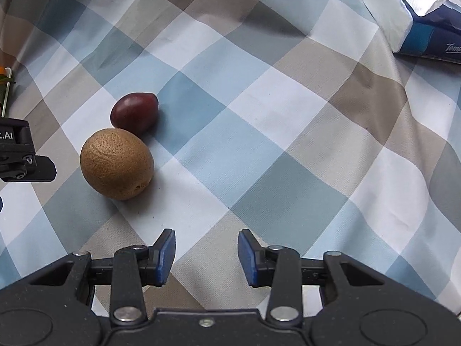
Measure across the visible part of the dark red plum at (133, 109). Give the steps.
True span ~ 3.7 cm
Edges: (115, 102), (157, 119)
Span in the image = sqrt((157 - 115)**2 + (119 - 102)**2) = 45 px
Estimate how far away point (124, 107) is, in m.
0.20
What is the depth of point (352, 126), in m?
0.19
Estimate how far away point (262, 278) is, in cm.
9.2
